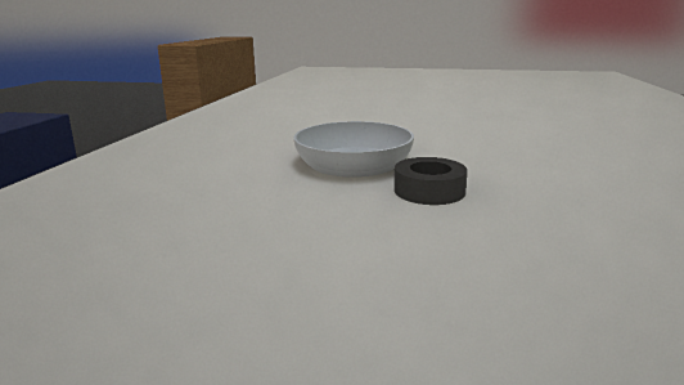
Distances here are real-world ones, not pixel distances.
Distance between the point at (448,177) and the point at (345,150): 14.9 cm
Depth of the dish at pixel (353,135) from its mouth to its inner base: 2.4 cm
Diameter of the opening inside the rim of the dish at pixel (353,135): 10.5 cm
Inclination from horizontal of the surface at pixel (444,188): 90 degrees
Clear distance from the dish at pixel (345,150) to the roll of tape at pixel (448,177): 1.3 cm
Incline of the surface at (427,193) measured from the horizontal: 90 degrees
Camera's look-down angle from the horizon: 22 degrees
